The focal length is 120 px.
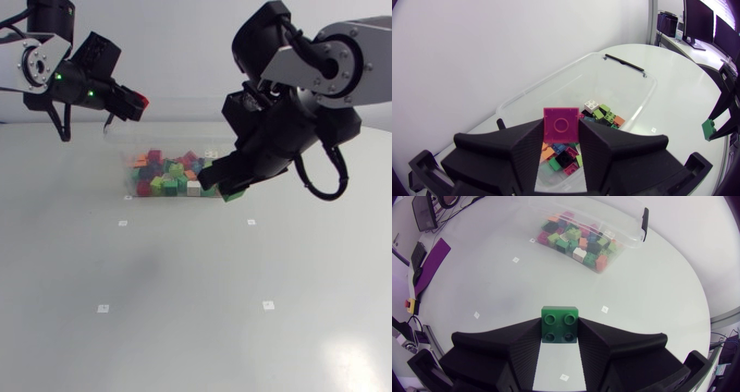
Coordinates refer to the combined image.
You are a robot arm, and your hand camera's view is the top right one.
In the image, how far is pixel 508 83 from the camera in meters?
0.451

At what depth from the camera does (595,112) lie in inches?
13.30

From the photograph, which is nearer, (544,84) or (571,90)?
(544,84)

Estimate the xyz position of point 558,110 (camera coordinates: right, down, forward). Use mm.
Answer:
(-2, 19, 108)

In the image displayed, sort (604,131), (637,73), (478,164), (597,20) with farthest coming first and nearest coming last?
(597,20) → (637,73) → (604,131) → (478,164)

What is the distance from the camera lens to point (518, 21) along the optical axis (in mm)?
373

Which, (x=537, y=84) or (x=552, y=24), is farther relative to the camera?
(x=552, y=24)

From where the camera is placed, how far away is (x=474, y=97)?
378 mm

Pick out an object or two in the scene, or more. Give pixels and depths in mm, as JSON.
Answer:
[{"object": "magenta plastic brick", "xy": [561, 124], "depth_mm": 106}]

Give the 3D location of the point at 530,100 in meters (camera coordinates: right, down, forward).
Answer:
(-0.063, 0.024, 0.247)

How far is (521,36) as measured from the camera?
405 mm

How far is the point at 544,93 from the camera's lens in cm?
26.3

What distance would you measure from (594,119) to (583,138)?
255 mm

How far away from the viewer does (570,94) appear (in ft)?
1.027

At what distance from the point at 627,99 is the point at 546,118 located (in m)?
0.254

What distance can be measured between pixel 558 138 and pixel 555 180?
0.226 m

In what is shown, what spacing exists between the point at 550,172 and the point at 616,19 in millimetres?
915

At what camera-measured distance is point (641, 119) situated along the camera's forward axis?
32.0 cm
